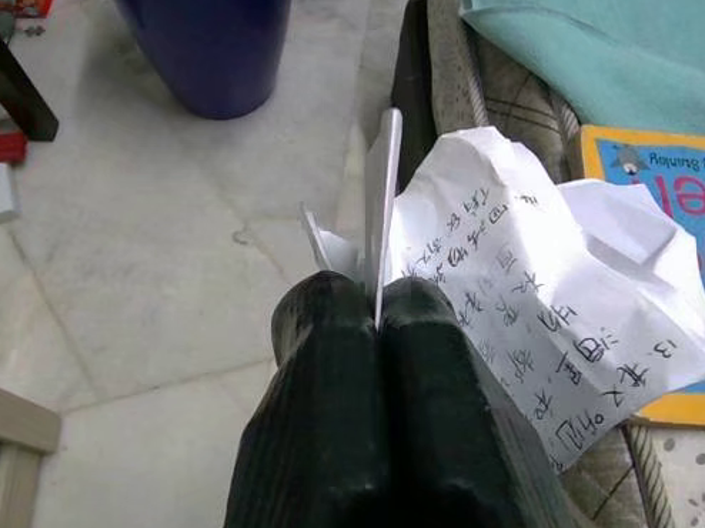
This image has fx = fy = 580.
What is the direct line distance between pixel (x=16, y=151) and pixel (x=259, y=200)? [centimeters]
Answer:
~38.2cm
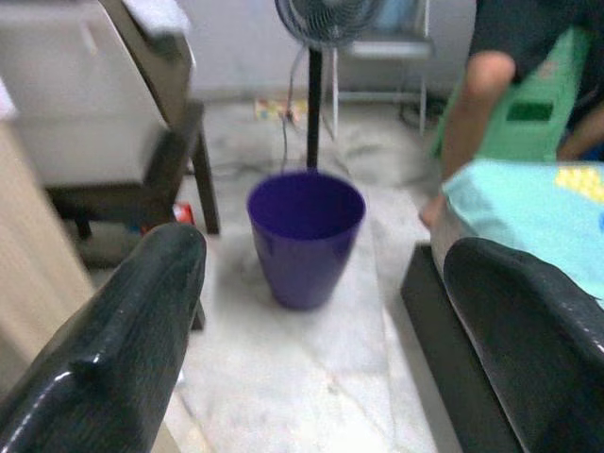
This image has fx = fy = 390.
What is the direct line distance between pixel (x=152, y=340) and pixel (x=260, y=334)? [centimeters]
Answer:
~94.9cm
